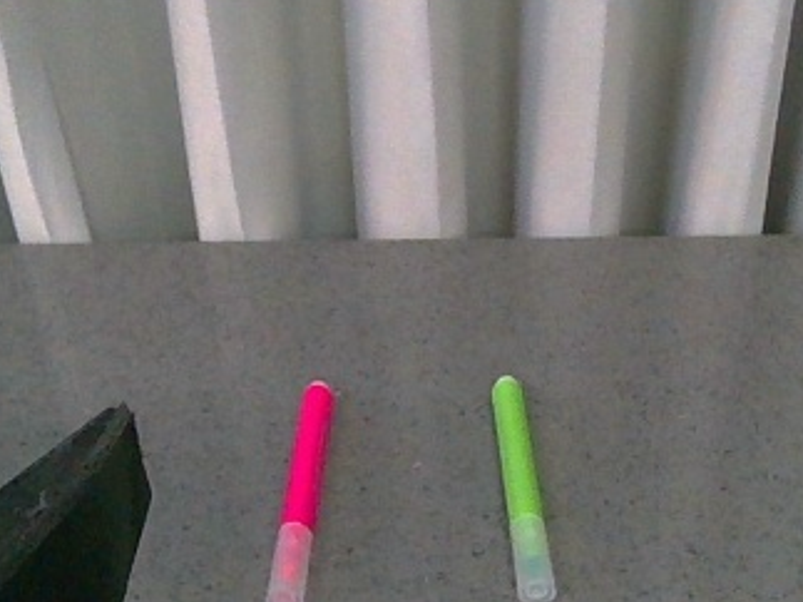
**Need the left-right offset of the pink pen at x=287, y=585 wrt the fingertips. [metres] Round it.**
left: 0.08 m

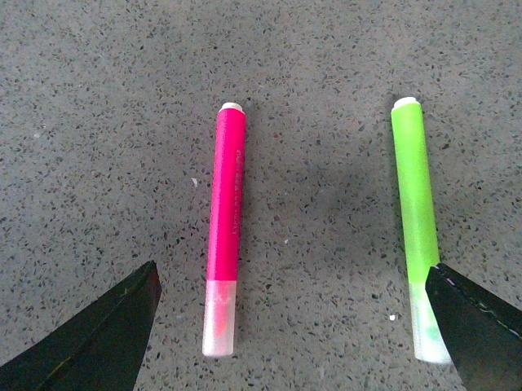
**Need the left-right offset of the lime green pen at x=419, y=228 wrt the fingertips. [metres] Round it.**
right: 0.07 m

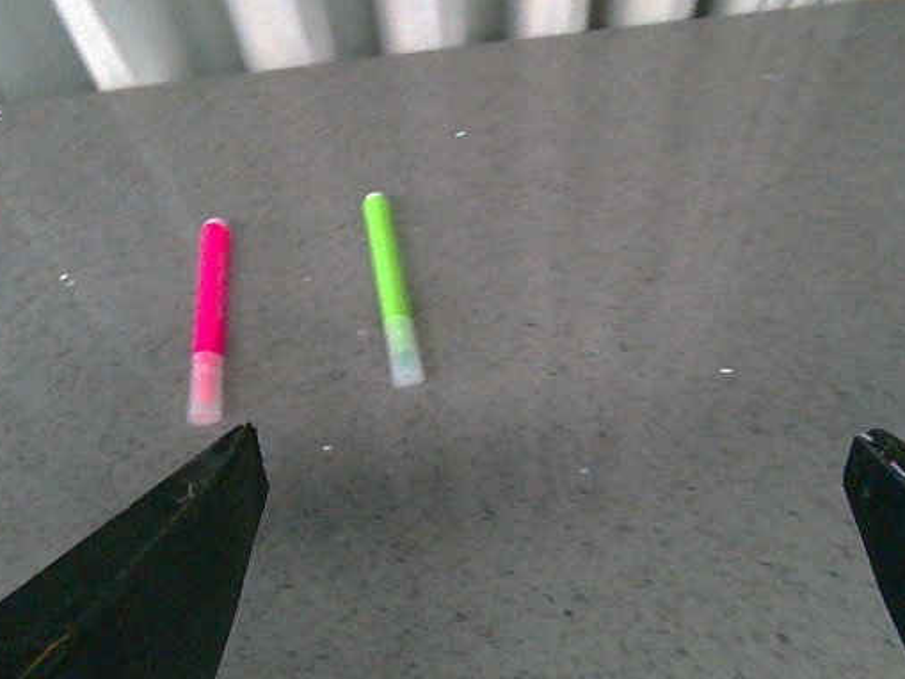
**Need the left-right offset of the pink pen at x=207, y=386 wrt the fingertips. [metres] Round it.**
left: 0.15 m

